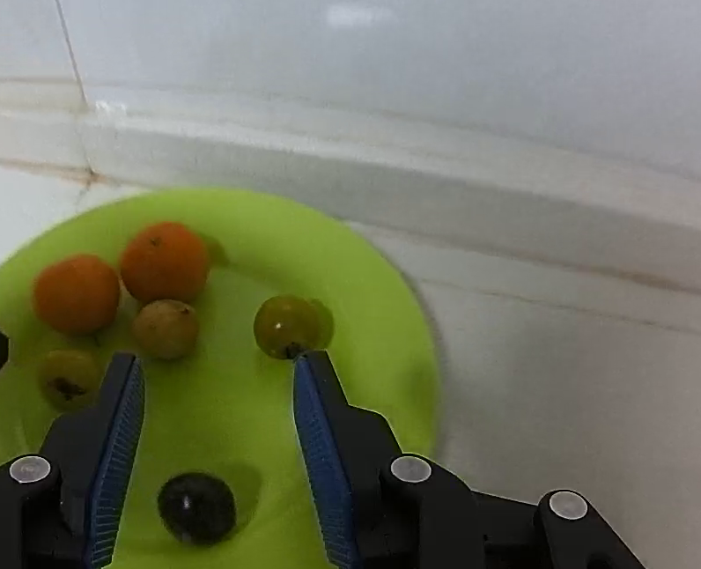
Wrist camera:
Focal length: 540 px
Q: I'm wondering how far the spot at (227, 504) is from the spot at (84, 52).
A: 25.0 cm
B: 49.9 cm
A: A
Q: does the camera sit more than 70 cm from the spot at (371, 146)
A: No
B: Yes
A: A
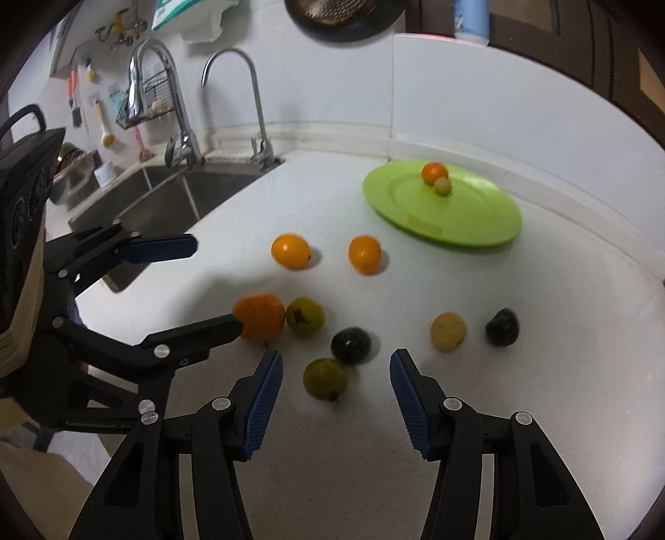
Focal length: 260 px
Q: I'm wondering how far the spot at (459, 319) is from the spot at (475, 250).
A: 55.3 cm
B: 26.1 cm
C: 12.3 cm
D: 5.8 cm
A: C
Q: does the camera sit more than 3 cm from the spot at (256, 392)
A: No
B: Yes
A: B
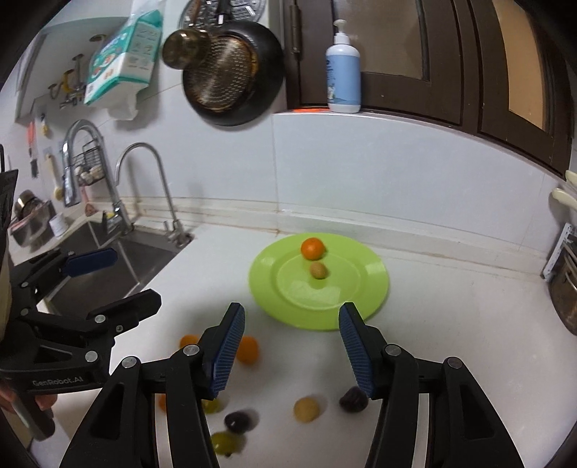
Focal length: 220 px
Q: I'm wondering how far the spot at (120, 196) is from the spot at (347, 225).
A: 49.5 cm
B: 79.1 cm
A: B
Q: does the camera sit more than 20 cm from the spot at (412, 84)
A: Yes
B: No
A: A
